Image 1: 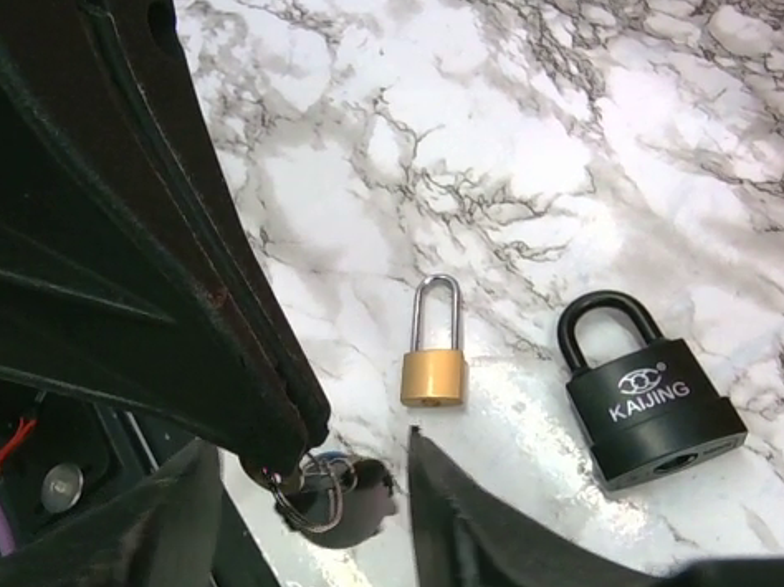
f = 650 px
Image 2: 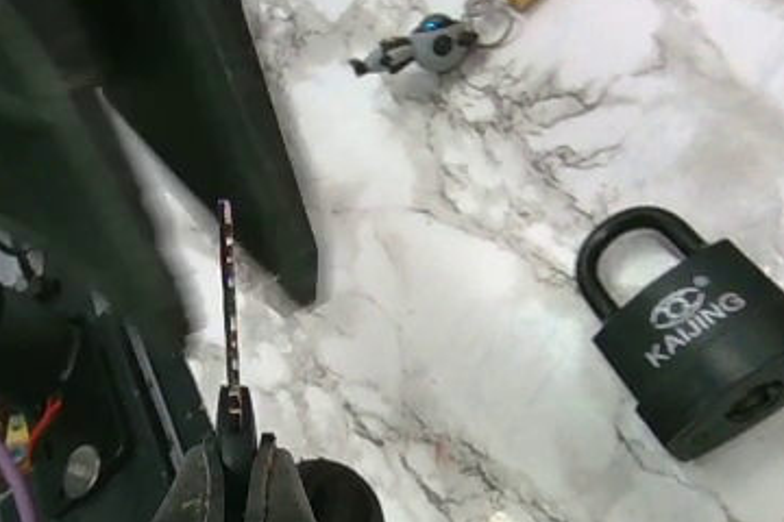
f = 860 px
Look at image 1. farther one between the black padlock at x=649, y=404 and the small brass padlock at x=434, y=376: The small brass padlock
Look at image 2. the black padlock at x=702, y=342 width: 5.2 cm
